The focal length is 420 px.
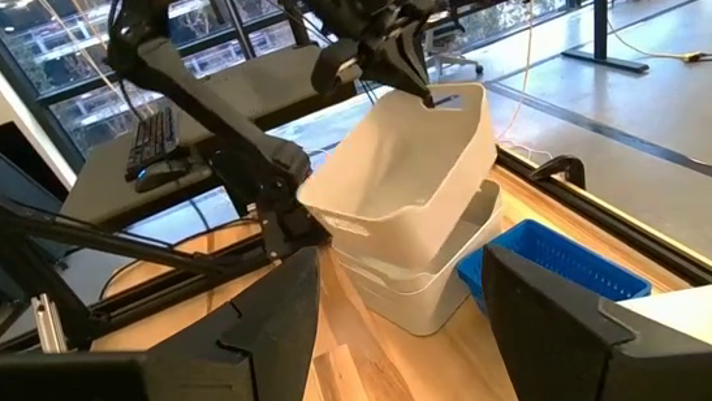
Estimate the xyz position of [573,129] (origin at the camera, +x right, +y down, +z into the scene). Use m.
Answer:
(1.287, -0.420, 2.443)

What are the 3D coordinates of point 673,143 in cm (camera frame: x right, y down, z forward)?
(159.5, -28.4, 205.4)

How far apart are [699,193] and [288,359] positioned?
86.95 inches

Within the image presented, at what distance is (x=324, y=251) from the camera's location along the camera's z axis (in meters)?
0.674

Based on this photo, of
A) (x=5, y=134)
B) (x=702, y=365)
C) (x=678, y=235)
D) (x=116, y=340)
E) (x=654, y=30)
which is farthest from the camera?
(x=654, y=30)

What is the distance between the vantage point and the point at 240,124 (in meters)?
0.619

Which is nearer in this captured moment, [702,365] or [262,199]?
[702,365]

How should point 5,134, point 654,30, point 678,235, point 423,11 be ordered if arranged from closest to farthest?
1. point 423,11
2. point 678,235
3. point 5,134
4. point 654,30

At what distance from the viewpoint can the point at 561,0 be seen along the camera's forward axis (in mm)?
3821

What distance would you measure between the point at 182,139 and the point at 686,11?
4275mm

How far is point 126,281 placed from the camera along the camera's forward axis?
2.449 feet

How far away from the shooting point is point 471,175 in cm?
43.3

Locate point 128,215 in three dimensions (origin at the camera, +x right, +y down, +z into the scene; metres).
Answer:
(-0.481, 0.031, 0.897)

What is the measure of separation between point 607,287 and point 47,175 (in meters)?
3.553

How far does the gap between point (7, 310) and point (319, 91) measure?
2.958 metres

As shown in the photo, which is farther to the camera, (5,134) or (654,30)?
(654,30)

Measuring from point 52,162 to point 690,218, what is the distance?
3.756 metres

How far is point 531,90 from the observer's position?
3037 mm

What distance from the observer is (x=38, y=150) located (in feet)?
9.587

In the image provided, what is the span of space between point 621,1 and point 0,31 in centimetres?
526.8

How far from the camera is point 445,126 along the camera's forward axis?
20.24 inches

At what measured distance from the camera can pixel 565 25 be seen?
3.828 metres

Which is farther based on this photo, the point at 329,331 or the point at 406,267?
the point at 329,331
